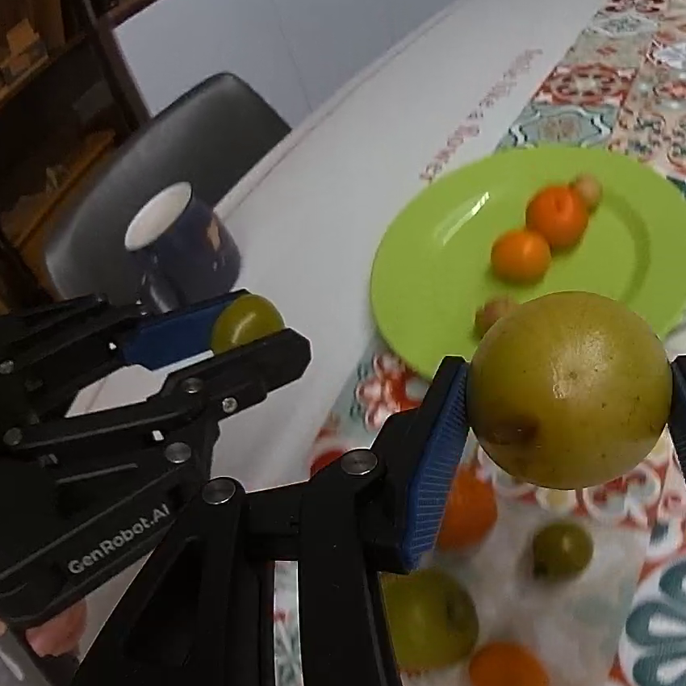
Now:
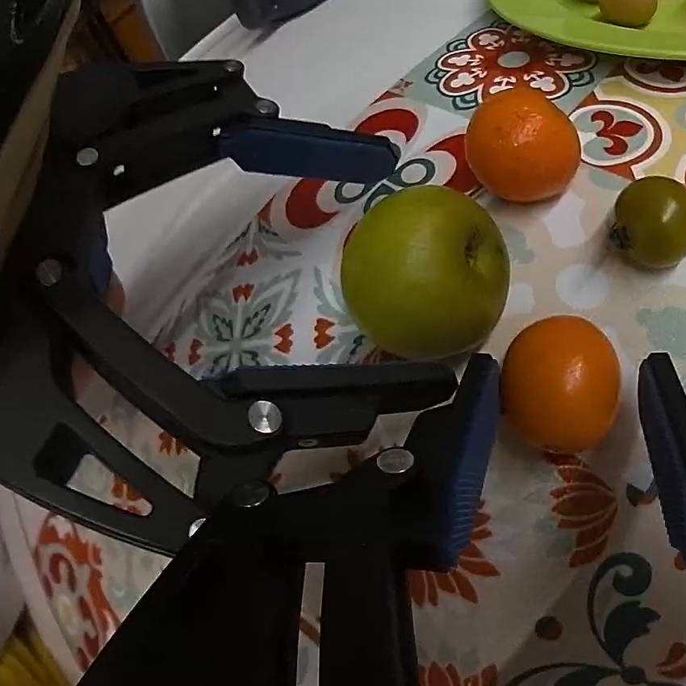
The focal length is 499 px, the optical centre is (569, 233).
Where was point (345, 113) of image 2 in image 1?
[295, 451]
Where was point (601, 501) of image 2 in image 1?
out of view
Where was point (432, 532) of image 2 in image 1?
on the gripper
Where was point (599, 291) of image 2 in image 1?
[535, 594]
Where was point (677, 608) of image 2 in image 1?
out of view
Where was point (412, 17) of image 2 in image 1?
[316, 329]
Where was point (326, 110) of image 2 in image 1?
[276, 447]
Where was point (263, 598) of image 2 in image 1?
on the gripper
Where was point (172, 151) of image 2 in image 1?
moved
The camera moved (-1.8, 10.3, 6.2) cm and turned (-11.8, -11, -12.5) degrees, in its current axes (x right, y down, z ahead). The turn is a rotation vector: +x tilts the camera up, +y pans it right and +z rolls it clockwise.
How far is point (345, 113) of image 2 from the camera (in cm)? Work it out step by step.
Same point in image 1: (295, 451)
Lens distortion: too large to triangulate
Estimated depth ≈ 23.0 cm
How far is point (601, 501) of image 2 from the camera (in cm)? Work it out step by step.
Same point in image 1: out of view, so can't triangulate
Estimated depth ≈ 11.7 cm
